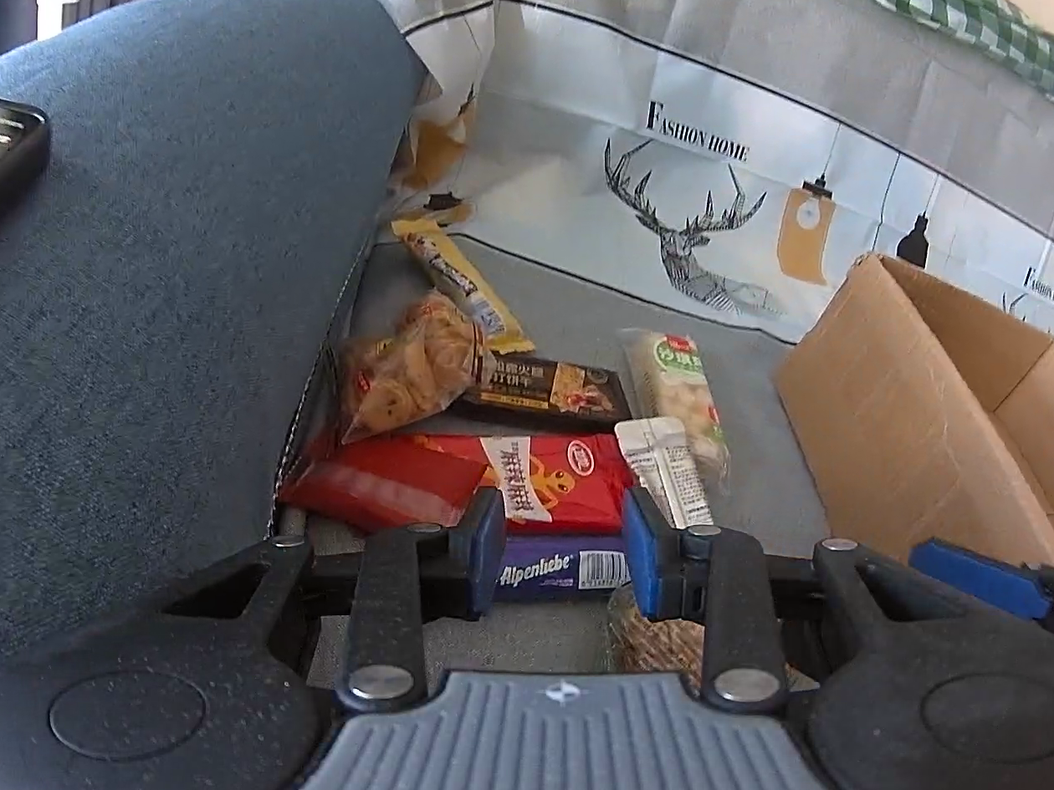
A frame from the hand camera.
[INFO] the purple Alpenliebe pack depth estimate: 25.0 centimeters
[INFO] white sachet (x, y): (666,466)
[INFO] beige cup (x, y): not visible
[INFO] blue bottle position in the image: no blue bottle in this image
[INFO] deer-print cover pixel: (712,144)
